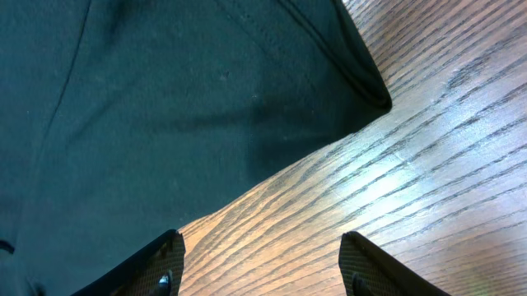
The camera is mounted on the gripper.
how far is the black fabric seen at (x=170, y=95) away from the gripper tips
In meters, please.
0.093 m
